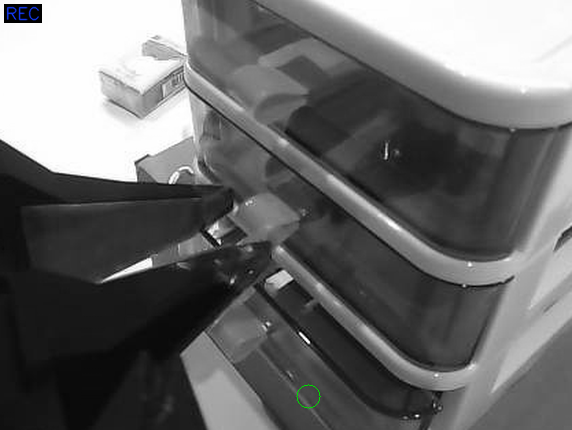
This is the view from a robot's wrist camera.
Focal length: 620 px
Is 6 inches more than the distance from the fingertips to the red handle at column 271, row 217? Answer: yep
